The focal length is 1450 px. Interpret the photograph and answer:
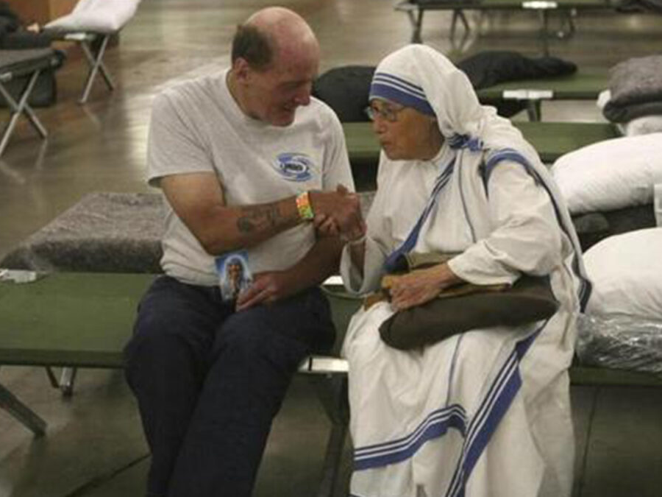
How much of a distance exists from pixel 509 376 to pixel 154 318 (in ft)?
2.49

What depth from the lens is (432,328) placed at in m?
2.89

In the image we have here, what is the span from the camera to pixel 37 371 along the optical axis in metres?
4.34

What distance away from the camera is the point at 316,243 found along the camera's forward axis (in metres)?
3.26

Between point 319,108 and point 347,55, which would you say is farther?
point 347,55

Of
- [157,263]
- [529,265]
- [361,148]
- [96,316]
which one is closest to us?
[529,265]

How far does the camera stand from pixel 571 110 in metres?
8.11

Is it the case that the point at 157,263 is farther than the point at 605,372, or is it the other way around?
the point at 157,263

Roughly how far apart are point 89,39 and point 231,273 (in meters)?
6.13

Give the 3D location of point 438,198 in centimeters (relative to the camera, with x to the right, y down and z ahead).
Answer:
(23, -11, 306)

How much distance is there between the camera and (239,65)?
3.10 meters

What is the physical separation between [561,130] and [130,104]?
3777 mm

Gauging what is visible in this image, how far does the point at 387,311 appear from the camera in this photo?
3045 millimetres

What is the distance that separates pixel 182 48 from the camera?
11.2 m

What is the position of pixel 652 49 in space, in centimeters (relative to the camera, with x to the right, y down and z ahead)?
(235, -145, 1052)

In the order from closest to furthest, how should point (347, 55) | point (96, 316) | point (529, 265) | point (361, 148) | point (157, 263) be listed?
1. point (529, 265)
2. point (96, 316)
3. point (157, 263)
4. point (361, 148)
5. point (347, 55)

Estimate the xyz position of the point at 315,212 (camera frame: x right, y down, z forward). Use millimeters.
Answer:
(-34, -77, 3082)

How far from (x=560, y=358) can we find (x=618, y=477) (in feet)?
2.23

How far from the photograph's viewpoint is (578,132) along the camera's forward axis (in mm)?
5674

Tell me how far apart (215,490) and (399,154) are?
79cm

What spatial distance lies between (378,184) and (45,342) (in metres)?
0.82

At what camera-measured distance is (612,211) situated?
4138 millimetres
